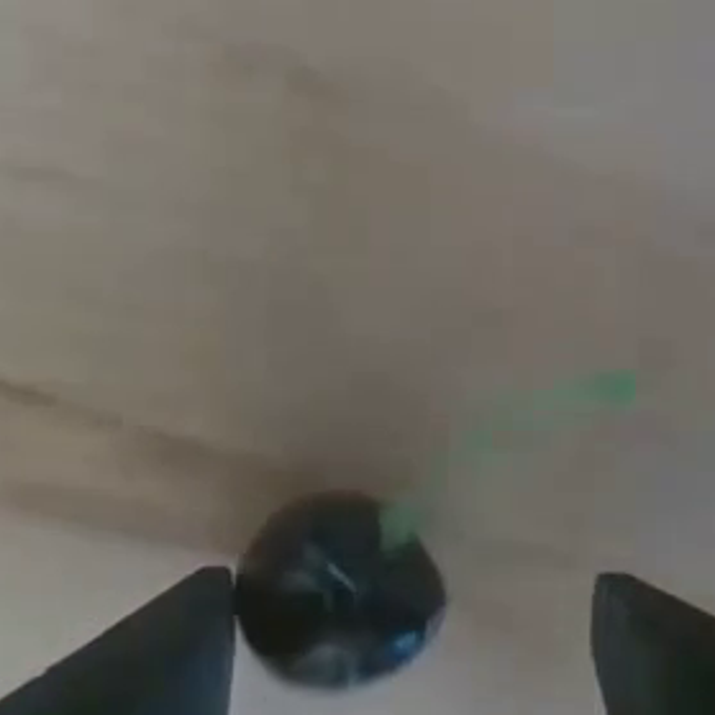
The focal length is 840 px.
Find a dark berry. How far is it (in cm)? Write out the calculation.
Position in the image: (336, 595)
Edge pixels: (290, 503), (377, 677)
Size in pixels = √((377 - 290)² + (677 - 503)²) = 195 px
Actual size ≈ 2.4 cm
Distance from the camera = focal length × actual size / size in pixels = 840 × 2.4 / 195 = 10.3 cm
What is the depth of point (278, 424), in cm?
10.7
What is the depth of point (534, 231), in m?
0.097
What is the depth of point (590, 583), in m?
0.116
